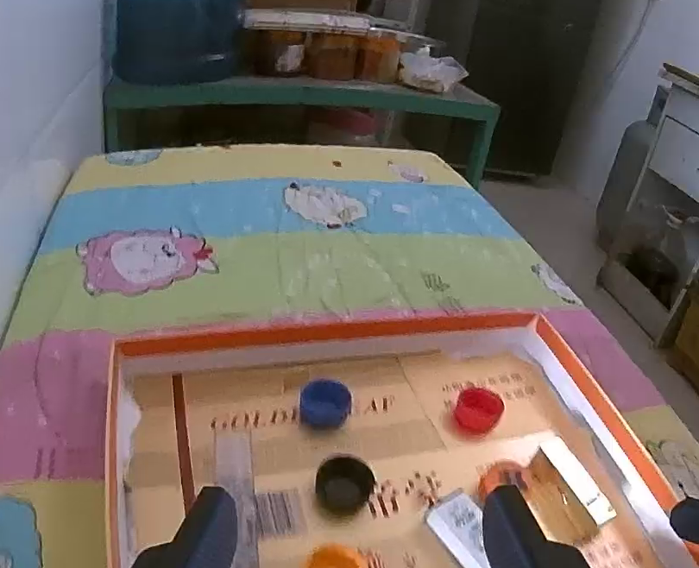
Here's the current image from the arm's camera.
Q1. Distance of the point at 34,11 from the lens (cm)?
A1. 39.8

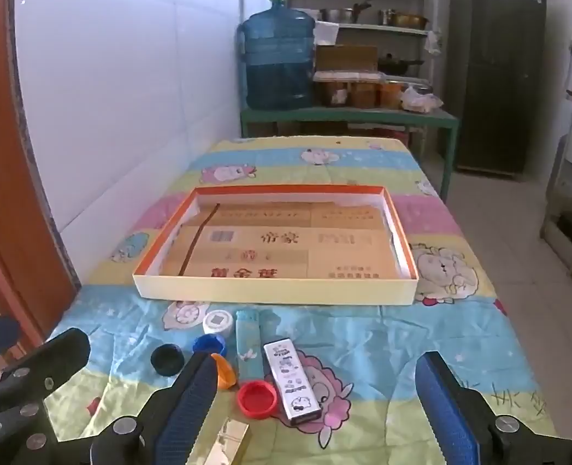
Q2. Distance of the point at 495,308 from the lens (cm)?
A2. 30.5

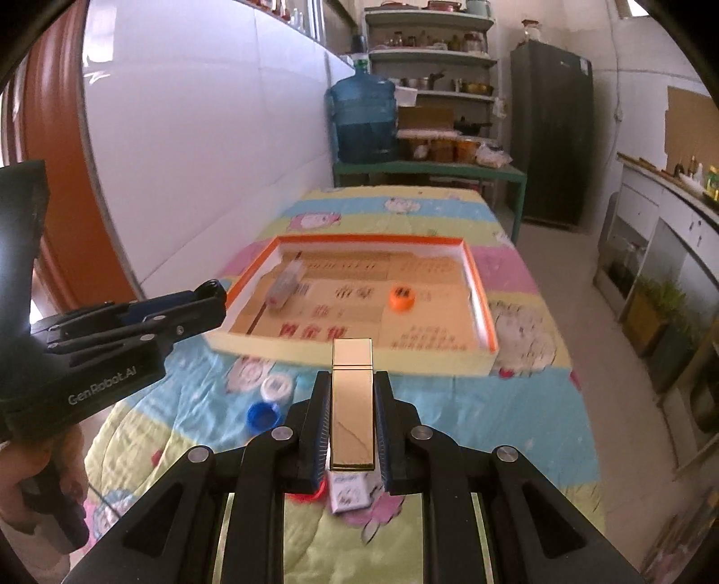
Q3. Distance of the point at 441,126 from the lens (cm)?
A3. 97.5

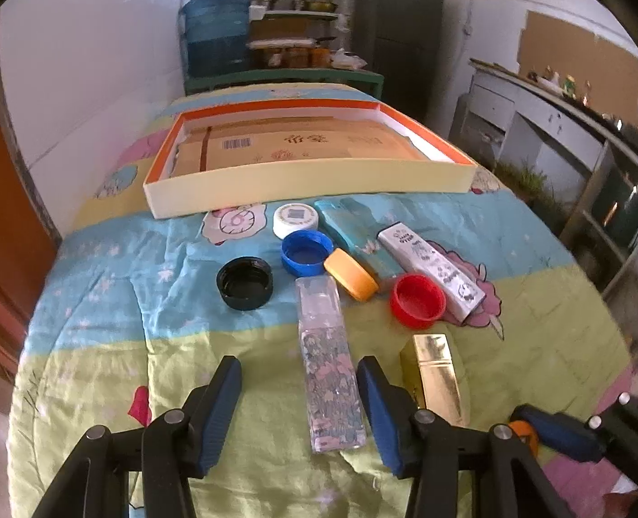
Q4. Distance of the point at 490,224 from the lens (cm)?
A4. 22.4

